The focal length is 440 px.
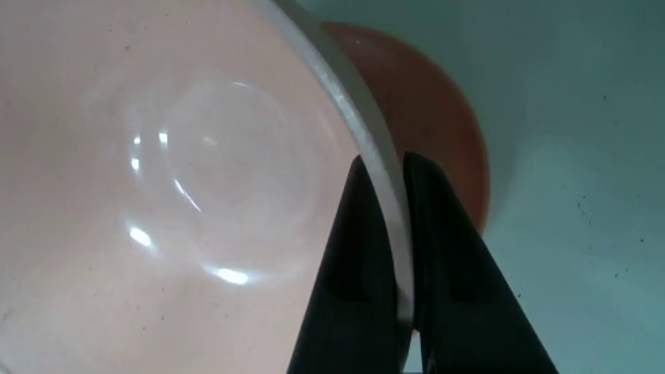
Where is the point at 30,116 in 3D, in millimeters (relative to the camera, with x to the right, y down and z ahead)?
(-109, -26, 167)

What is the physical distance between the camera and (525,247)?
0.587ft

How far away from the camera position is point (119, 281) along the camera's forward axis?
18.2 centimetres

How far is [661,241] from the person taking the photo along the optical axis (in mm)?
169

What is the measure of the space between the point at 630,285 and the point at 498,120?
0.295ft

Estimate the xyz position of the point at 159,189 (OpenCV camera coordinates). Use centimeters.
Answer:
(-6.8, 0.1, 18.1)

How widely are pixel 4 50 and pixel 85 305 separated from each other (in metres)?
0.10

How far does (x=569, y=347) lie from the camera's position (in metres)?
0.16

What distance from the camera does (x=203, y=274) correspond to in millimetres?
184

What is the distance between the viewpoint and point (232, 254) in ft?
0.59

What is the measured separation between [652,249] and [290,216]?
145 mm

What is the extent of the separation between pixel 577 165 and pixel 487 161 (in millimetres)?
40

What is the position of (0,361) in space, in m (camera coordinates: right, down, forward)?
(-0.116, 0.061, 0.164)

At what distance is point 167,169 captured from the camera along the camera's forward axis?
0.18m

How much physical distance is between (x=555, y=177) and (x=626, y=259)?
0.143 feet

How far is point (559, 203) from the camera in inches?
7.27

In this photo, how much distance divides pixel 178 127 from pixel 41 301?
0.08 meters

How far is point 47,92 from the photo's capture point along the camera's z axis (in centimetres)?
16.5
